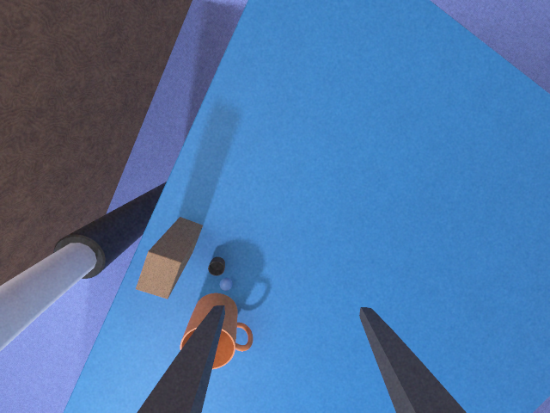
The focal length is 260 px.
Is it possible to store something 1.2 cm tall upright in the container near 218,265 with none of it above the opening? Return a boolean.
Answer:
true
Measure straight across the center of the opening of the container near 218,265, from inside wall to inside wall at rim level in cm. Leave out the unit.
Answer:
2.8
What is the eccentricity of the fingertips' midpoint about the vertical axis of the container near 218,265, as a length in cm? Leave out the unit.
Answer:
18.9
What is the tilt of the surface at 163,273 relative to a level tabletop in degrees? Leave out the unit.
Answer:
0
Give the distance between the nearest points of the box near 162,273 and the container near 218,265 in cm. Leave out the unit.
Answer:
3.8
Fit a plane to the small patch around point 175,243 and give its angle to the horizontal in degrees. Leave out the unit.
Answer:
90
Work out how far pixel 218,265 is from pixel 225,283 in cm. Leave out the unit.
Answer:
3.8
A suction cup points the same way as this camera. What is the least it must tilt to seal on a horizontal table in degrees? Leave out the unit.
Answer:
16
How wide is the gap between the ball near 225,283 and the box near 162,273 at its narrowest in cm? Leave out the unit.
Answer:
7.8
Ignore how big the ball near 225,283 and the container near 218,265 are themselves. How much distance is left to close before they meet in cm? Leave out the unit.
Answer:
1.5
